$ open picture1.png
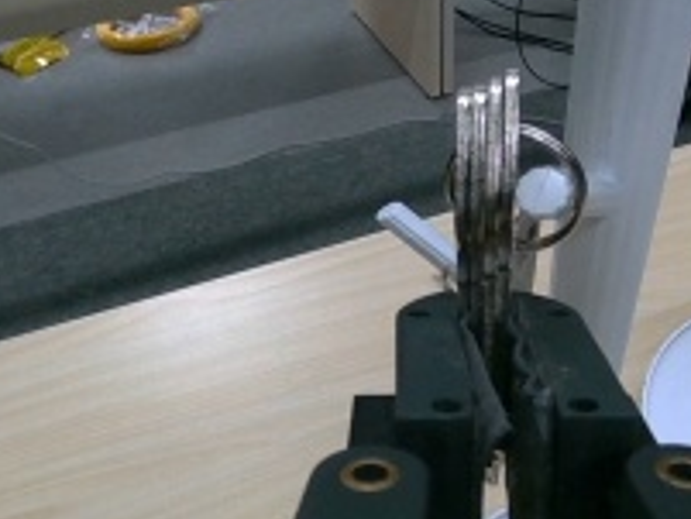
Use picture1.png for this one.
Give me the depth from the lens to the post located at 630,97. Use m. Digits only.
0.141

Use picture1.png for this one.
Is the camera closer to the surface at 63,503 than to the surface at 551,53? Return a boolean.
True

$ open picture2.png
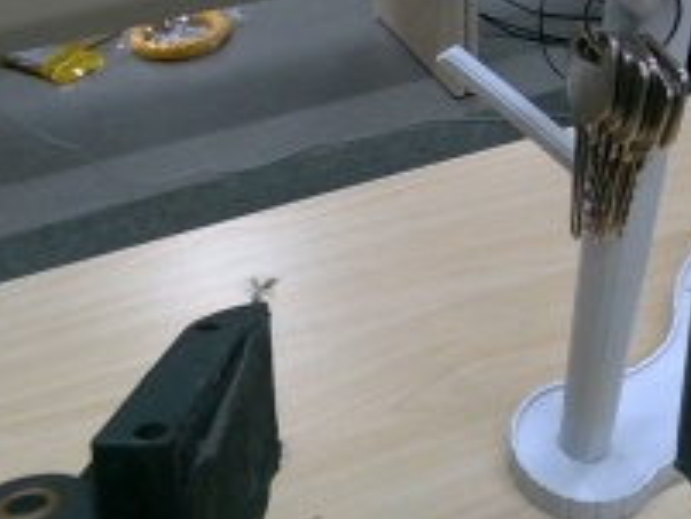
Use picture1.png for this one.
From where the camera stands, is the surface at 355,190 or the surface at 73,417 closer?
surface at 73,417

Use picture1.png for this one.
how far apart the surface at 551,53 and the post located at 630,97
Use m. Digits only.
1.747

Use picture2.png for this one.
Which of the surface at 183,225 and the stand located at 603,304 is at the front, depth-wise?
stand located at 603,304

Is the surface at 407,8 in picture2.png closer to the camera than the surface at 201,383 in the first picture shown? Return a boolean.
False

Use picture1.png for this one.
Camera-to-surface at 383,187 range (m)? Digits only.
1.481

